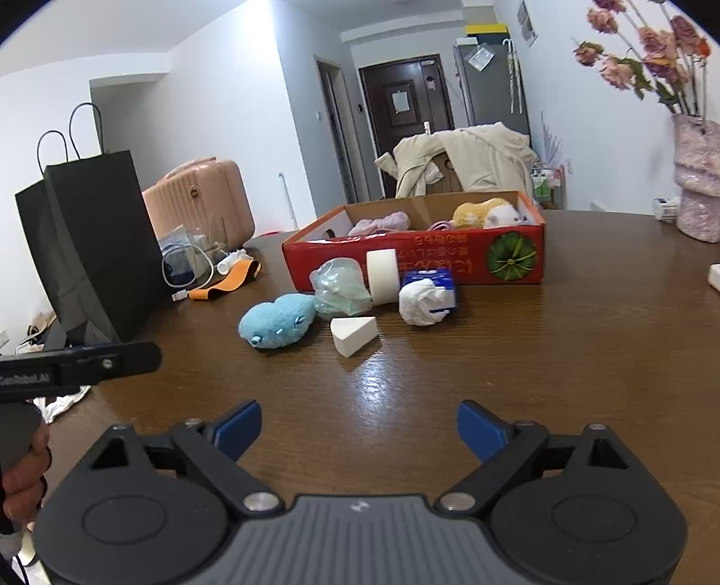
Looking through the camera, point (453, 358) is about 27.2 centimetres away.
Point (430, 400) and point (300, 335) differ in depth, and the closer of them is point (430, 400).
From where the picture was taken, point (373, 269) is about 34.9 centimetres away.
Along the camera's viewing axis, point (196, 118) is 262.8 centimetres out.
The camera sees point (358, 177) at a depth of 403.0 centimetres.
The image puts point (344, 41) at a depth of 336.2 centimetres.
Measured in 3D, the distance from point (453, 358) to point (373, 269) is 13.3 centimetres.
